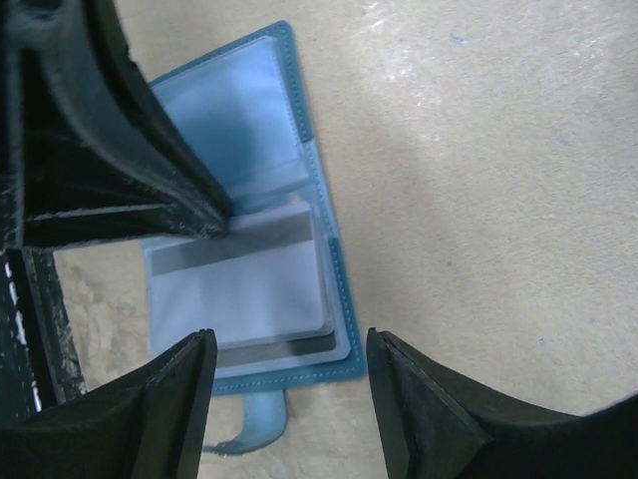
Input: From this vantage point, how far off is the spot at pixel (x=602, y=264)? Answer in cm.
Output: Close to 15.3 cm.
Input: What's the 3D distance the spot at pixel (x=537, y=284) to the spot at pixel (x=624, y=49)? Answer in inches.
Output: Around 3.4 in, point to point.
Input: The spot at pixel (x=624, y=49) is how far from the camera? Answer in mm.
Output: About 153 mm from the camera.
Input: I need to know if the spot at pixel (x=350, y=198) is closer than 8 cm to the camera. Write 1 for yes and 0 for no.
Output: 0
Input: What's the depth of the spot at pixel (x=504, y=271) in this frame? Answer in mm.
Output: Approximately 164 mm.
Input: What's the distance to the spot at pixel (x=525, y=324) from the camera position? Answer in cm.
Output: It's about 16.1 cm away.
